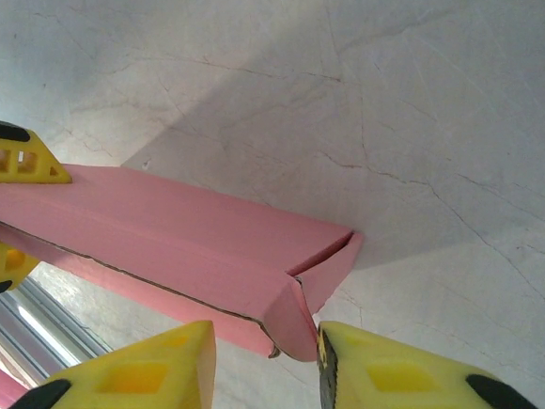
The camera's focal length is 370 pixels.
- What's the as-the-crow-flies distance from the pink box @ 180,238 to the table @ 415,87?
[A] 164 millimetres [B] 116 millimetres
- [A] 164 millimetres
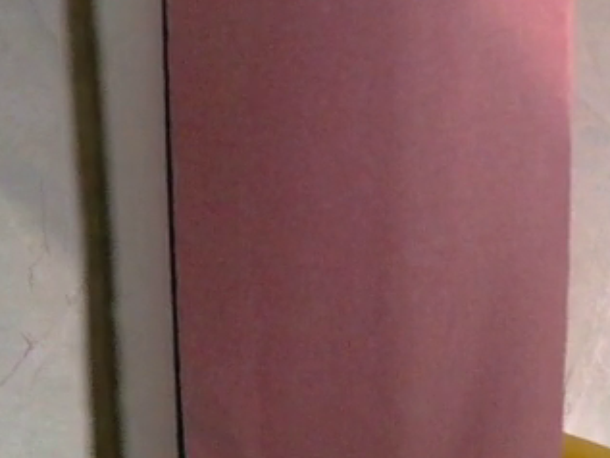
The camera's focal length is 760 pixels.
- What's the as-the-crow-flies distance from the box @ 366,131 to the spot at 35,210?
[A] 78 millimetres [B] 283 millimetres [C] 539 millimetres [D] 149 millimetres
- [D] 149 millimetres
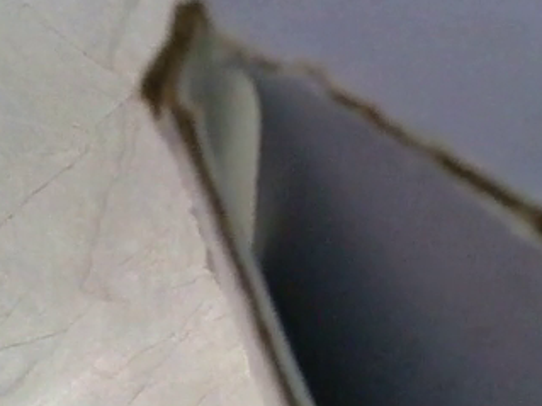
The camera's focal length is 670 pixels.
- What's the as-the-crow-flies distance from the spot at 196,306 to the spot at 107,53?
[A] 78 millimetres [B] 49 millimetres [C] 123 millimetres
- [C] 123 millimetres
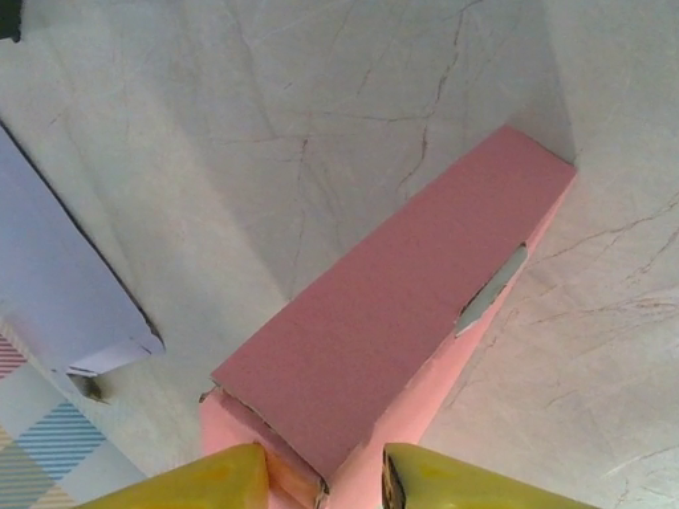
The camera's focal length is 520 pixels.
- What's the as-the-crow-flies distance from the box @ 391,310 to the lilac blank @ 33,259?
[A] 434 millimetres [B] 305 millimetres
- [A] 434 millimetres
